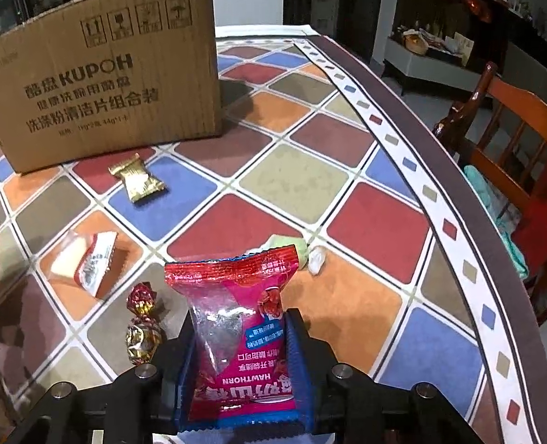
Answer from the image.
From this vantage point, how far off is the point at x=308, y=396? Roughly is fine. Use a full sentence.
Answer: The point at x=308, y=396 has a depth from the camera of 7 cm.
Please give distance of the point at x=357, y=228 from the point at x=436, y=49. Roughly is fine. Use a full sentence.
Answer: The point at x=436, y=49 lies at a distance from the point at x=357, y=228 of about 232 cm.
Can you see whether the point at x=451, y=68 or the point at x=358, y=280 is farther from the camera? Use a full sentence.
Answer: Comparing how far the point at x=451, y=68 and the point at x=358, y=280 are from the camera, the farther is the point at x=451, y=68.
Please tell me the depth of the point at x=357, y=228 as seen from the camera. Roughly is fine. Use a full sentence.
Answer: The point at x=357, y=228 lies at roughly 20 cm from the camera.
